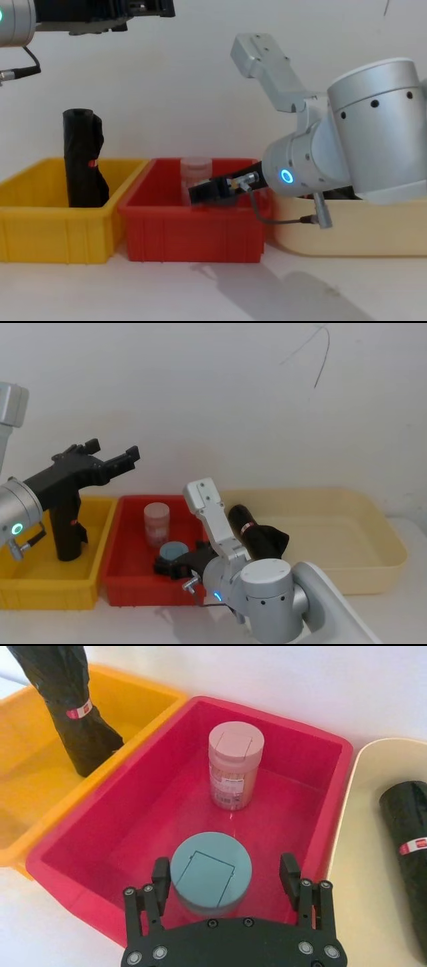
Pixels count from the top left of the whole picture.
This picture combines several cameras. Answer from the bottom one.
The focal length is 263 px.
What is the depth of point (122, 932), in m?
0.15
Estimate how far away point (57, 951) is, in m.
0.21
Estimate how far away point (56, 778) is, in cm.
31.3
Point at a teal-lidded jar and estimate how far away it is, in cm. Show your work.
Location: (210, 877)
Opposite edges: (177, 892), (246, 849)
Apparent size = sqrt((246 - 177)**2 + (892 - 849)**2) = 81 px
True size ~ 5.0 cm
Distance = focal length * true size / apparent size = 263 * 5.0 / 81 = 16.2 cm
